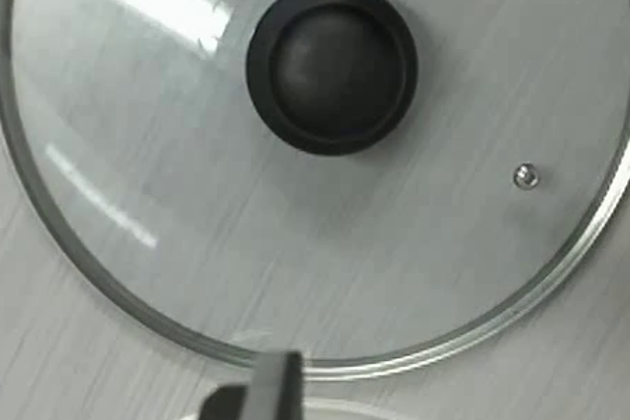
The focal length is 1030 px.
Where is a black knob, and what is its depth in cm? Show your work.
Position in the image: (332, 46)
Edge pixels: (247, 67), (416, 67)
Size in pixels = 416 - 247 = 169 px
True size ~ 5.8 cm
Depth = focal length * true size / size in pixels = 1030 * 5.8 / 169 = 35.3 cm
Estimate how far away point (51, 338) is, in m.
0.41
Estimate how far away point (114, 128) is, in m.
0.39
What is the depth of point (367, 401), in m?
0.43
